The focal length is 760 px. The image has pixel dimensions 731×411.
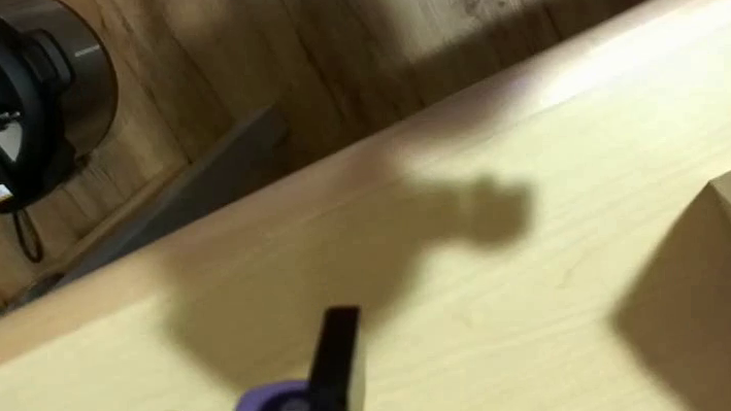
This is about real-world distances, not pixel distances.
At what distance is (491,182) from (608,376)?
0.511 feet

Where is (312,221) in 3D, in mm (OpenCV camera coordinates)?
(-31, 10, 459)

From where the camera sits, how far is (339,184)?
450 mm

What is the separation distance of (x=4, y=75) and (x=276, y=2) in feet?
1.426

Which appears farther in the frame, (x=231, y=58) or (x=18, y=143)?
(x=231, y=58)

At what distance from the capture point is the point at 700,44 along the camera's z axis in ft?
1.303

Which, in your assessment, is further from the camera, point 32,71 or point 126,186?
point 126,186

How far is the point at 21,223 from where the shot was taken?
1424 mm

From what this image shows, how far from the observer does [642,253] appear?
44.3 centimetres

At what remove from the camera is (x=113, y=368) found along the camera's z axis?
511mm

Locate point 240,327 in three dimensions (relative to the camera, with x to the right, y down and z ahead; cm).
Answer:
(-8.0, 7.9, 49.2)

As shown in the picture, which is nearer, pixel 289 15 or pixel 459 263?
pixel 459 263

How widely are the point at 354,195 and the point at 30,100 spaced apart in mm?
661

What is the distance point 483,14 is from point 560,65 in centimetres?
82.1

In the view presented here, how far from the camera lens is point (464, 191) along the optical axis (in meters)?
0.441

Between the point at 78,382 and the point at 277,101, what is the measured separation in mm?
825

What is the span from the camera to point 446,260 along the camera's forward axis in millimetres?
459

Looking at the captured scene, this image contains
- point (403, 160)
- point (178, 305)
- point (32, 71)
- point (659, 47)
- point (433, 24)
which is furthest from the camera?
point (433, 24)

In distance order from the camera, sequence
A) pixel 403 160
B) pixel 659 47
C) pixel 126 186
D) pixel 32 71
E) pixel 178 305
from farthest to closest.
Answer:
1. pixel 126 186
2. pixel 32 71
3. pixel 178 305
4. pixel 403 160
5. pixel 659 47

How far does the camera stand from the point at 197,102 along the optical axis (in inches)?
51.46

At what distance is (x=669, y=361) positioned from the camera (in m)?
0.466

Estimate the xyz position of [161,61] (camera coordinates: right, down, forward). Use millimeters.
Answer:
(-327, -231, 1280)

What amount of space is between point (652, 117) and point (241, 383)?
1.015ft
